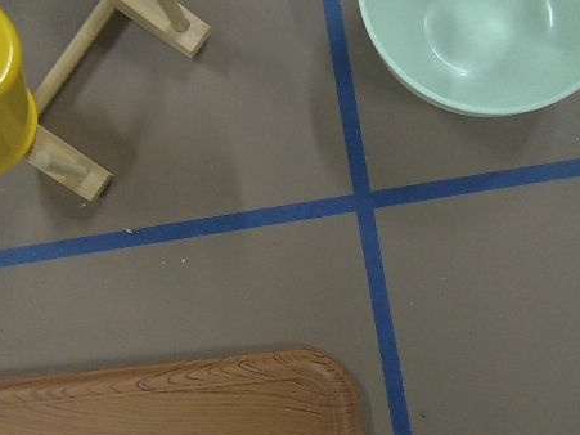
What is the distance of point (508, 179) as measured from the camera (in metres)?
0.333

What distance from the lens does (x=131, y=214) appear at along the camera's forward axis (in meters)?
0.352

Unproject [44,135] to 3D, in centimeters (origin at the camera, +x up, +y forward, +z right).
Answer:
(4.5, 33.6, -13.4)

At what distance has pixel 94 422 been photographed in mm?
328

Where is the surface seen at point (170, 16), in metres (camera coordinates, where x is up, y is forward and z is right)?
(0.106, 0.321, -0.063)

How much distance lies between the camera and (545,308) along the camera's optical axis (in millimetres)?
324

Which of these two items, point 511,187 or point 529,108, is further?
point 511,187

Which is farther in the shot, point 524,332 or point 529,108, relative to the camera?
point 524,332

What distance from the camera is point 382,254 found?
0.336 metres

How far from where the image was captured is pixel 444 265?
1.090ft

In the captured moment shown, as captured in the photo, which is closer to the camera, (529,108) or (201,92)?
(529,108)

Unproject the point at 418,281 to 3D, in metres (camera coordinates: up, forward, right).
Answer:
(-0.036, 0.333, 0.073)

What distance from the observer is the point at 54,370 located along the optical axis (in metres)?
0.347

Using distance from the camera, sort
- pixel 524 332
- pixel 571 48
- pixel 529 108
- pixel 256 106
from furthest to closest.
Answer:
pixel 256 106 → pixel 524 332 → pixel 571 48 → pixel 529 108

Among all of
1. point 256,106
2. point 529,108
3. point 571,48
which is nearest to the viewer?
point 529,108

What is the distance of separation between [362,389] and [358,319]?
38 mm

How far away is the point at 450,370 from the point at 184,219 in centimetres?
17.3

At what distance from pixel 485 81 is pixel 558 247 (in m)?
0.101

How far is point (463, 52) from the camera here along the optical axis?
33.1 cm

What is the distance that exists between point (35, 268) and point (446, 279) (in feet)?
0.777

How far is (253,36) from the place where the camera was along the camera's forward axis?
0.355 m

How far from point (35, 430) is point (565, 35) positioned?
355 mm

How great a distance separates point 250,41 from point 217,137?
60 millimetres
